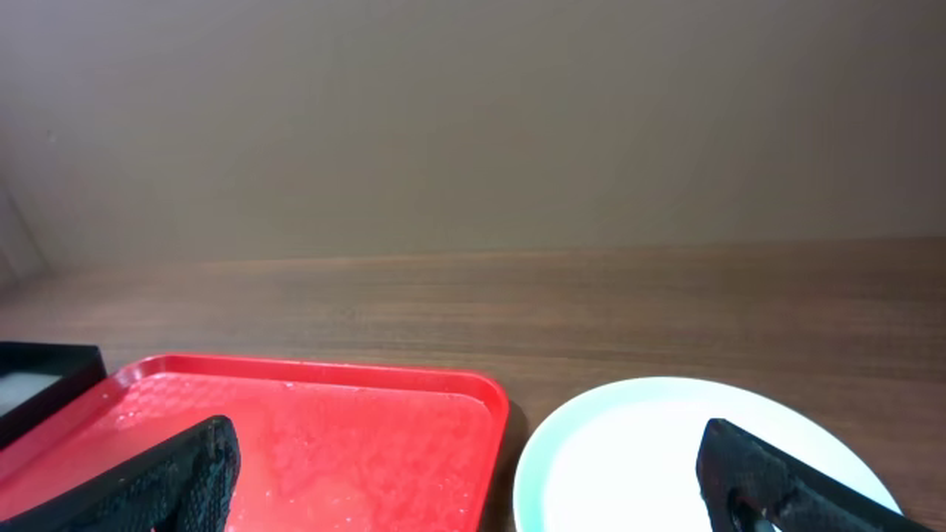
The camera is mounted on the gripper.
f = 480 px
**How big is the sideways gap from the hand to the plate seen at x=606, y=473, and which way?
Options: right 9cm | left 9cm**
right 9cm

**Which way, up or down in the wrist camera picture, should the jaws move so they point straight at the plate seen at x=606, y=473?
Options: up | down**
down

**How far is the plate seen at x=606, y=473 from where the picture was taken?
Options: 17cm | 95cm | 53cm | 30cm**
30cm

